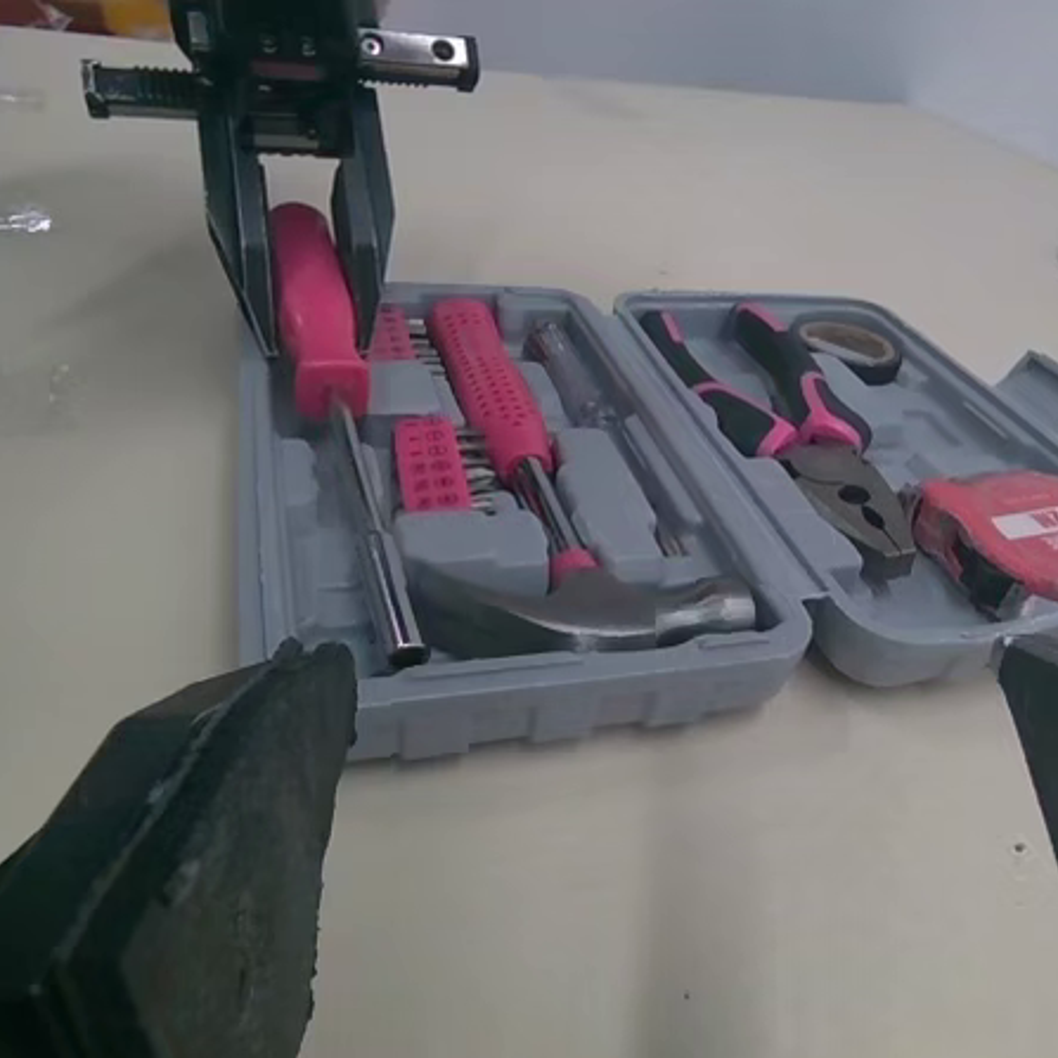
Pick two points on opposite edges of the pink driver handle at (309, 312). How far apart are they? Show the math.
Actual span ≈ 1.9 cm
Opposite edges: (281, 319), (350, 303)
Span in pixels = √((350 - 281)² + (319 - 303)²) = 71 px
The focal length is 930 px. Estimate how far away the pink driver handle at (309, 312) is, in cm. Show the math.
Depth = focal length · actual span / span in pixels = 930 · 1.9 / 71 = 24.9 cm
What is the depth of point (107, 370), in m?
0.280
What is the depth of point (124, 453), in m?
0.248
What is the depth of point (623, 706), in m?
0.191
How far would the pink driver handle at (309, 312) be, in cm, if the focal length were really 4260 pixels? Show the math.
Depth = focal length · actual span / span in pixels = 4260 · 1.9 / 71 = 114.0 cm
